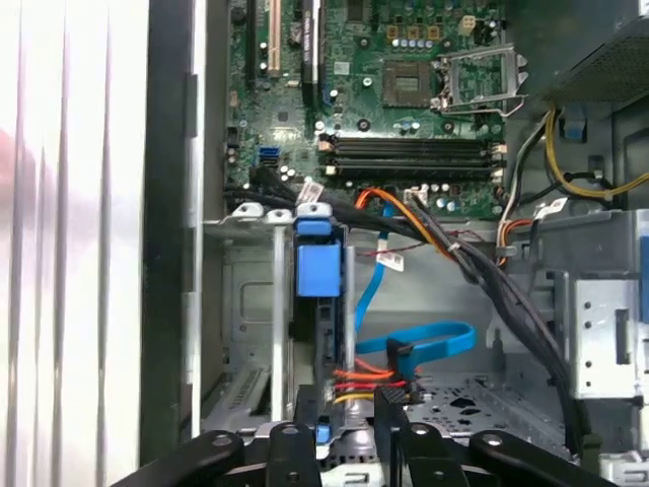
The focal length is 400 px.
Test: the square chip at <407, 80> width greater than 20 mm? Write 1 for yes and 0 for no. 1
